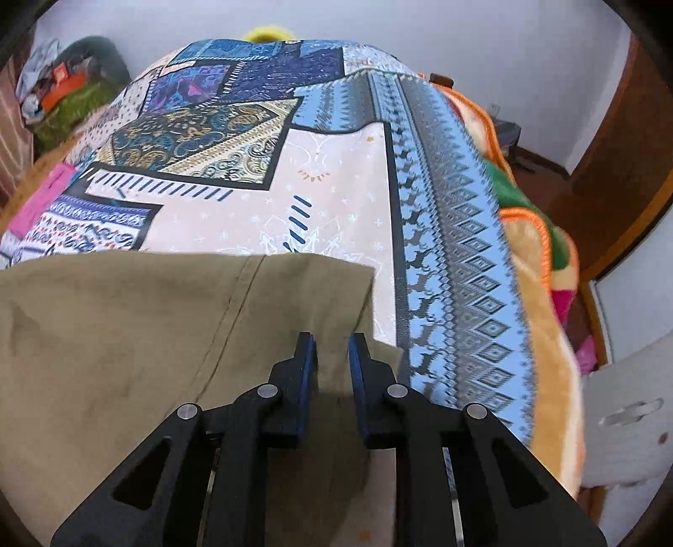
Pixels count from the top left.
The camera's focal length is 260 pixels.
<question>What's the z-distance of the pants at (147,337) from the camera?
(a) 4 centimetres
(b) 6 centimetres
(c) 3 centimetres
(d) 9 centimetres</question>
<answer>(d) 9 centimetres</answer>
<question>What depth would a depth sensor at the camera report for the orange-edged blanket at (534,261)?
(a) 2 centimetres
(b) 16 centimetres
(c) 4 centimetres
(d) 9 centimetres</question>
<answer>(b) 16 centimetres</answer>
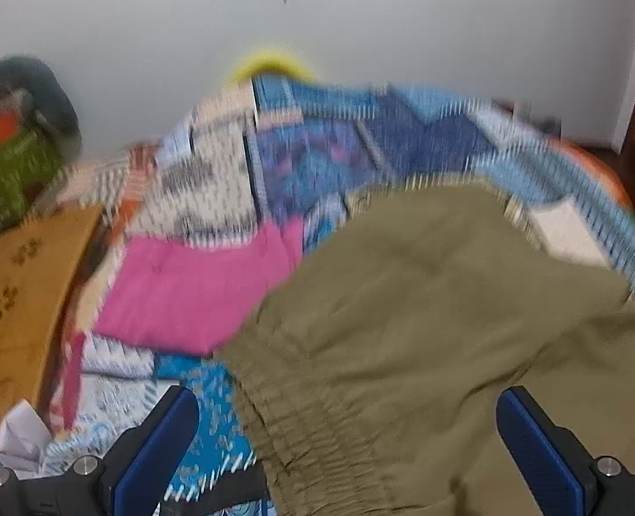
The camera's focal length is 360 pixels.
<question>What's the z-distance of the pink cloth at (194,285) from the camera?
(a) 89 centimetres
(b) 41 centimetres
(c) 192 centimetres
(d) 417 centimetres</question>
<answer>(b) 41 centimetres</answer>
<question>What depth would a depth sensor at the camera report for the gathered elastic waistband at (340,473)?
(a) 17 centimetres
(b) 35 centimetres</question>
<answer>(a) 17 centimetres</answer>
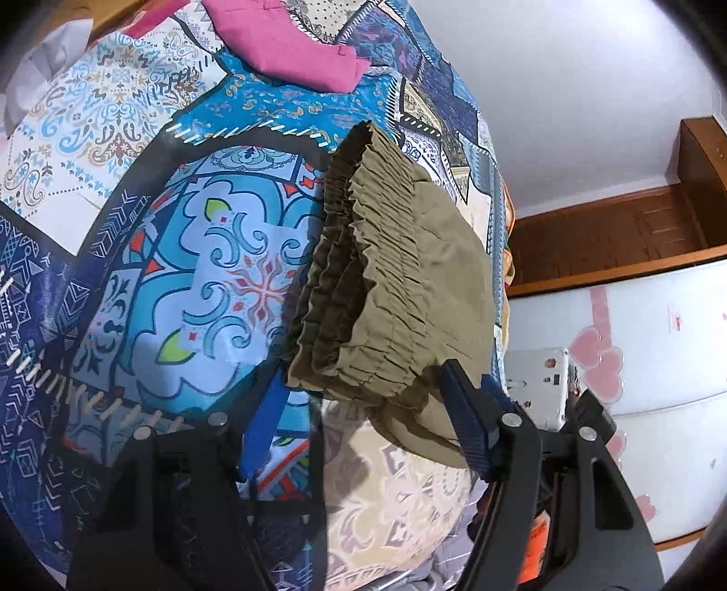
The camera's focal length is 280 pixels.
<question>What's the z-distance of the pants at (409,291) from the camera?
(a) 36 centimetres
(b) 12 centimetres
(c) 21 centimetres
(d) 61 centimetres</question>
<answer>(b) 12 centimetres</answer>
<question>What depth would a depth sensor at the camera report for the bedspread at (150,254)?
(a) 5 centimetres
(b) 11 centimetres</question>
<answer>(b) 11 centimetres</answer>
